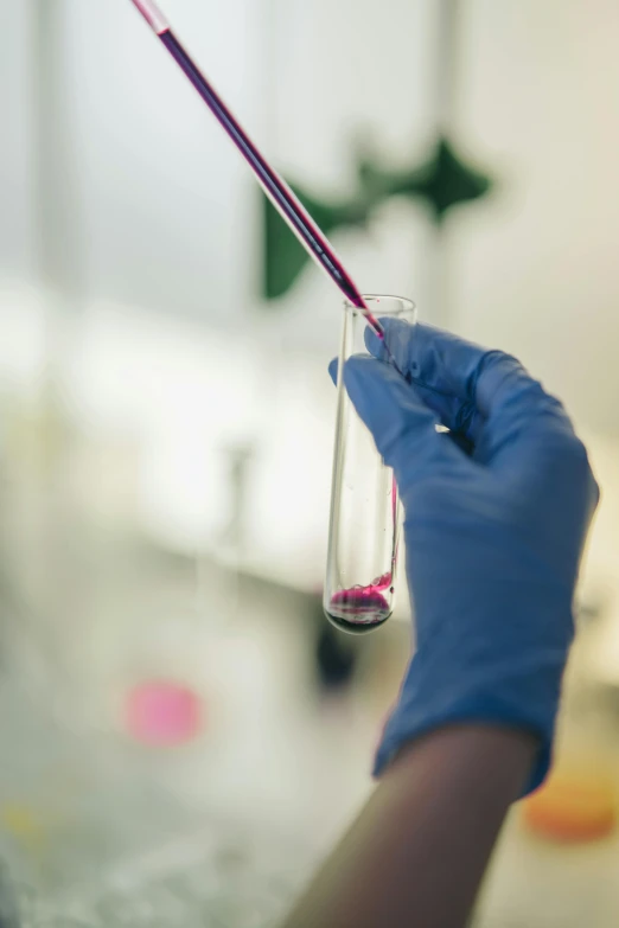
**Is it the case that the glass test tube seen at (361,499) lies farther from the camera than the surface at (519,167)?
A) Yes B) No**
B) No

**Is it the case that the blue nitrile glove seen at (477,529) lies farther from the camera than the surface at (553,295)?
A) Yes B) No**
B) No

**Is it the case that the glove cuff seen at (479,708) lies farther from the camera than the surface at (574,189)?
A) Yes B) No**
B) No

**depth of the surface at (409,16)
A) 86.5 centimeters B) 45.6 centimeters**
A) 86.5 centimeters

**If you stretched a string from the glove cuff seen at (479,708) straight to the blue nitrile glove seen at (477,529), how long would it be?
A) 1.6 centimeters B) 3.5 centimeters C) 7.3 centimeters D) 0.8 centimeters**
C) 7.3 centimeters

